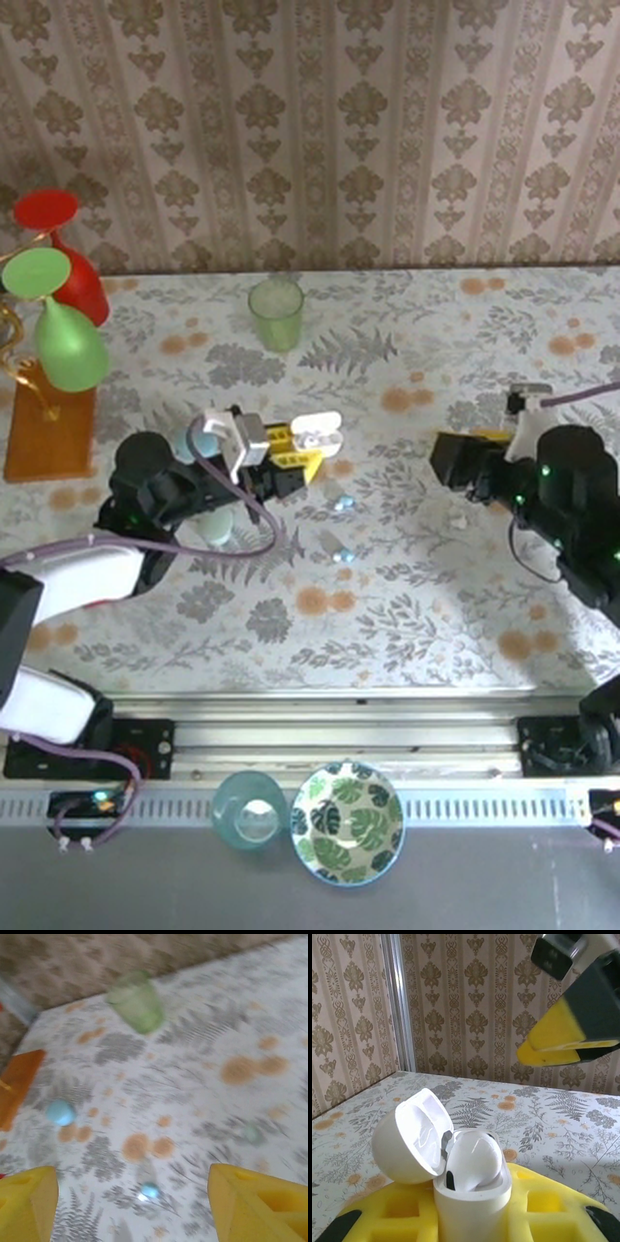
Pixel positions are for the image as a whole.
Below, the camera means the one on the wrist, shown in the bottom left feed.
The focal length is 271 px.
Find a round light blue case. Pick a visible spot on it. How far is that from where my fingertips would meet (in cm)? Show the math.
Where the fingertips would meet: at (133, 1178), depth ~ 9.3 cm
Round light blue case: at (60, 1113), depth ~ 46.2 cm
Forward = object depth - fingertip depth = 46.2 - 9.3 = 36.9 cm
Right of the fingertips ~ -12.0 cm
Down from the fingertips ~ 2.8 cm
Distance = sqrt(forward**2 + right**2 + down**2) = sqrt(36.9**2 + (-12.0)**2 + 2.8**2) = 38.9 cm
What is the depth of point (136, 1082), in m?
0.45
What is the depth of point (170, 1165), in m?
0.33
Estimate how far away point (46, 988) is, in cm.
79.3
